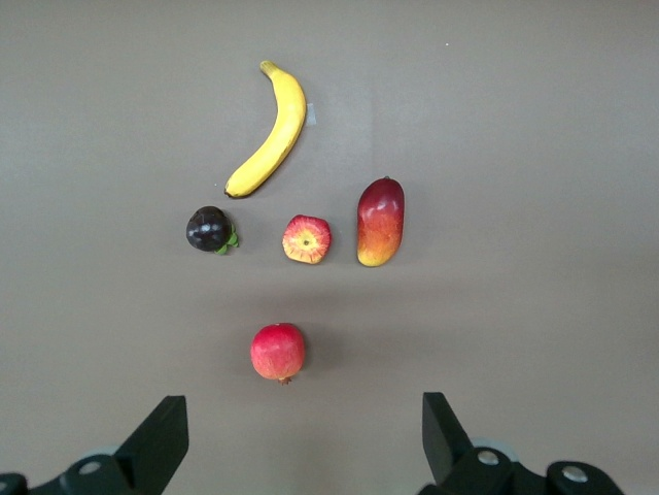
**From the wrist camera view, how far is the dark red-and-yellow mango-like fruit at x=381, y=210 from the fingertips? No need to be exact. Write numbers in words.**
Thirty-eight centimetres.

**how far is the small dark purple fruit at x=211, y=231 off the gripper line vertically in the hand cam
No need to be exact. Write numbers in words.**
Six centimetres up.

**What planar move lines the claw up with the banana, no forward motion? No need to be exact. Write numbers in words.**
Seven centimetres left, seventeen centimetres up.

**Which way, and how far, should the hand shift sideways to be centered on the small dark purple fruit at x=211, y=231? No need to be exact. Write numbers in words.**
Fifteen centimetres left.

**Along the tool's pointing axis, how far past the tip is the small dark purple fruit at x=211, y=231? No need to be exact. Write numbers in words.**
Thirty-seven centimetres.

